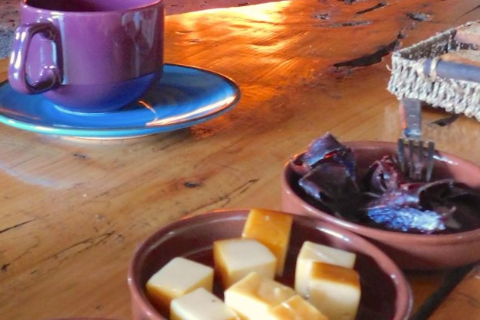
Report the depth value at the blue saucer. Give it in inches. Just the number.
26.0

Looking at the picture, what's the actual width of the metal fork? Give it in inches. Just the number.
0.8

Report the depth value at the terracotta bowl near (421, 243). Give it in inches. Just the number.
19.9

